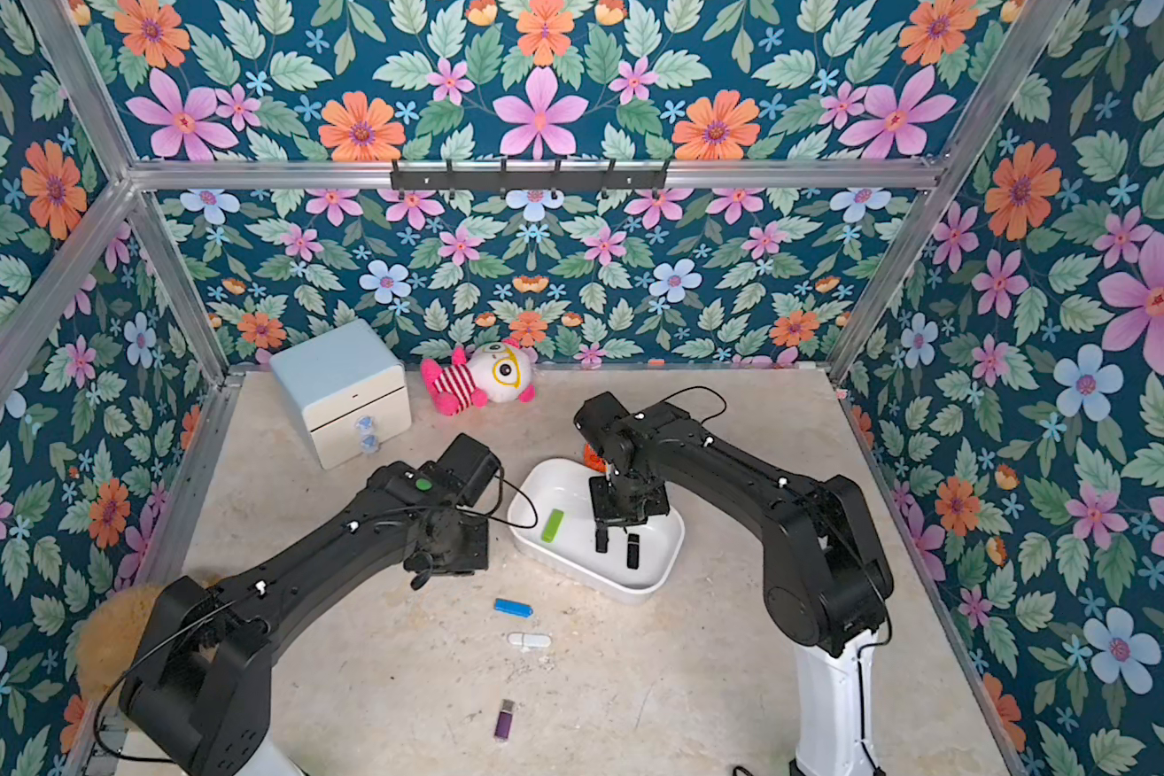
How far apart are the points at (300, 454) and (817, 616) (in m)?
0.834
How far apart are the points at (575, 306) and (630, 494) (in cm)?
45.6
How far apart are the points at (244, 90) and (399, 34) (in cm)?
22.9
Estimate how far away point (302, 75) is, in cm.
85.9
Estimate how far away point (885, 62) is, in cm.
85.0
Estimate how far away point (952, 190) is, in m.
0.958
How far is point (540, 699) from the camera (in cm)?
85.4
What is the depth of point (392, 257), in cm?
109.1
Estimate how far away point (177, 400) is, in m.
1.144
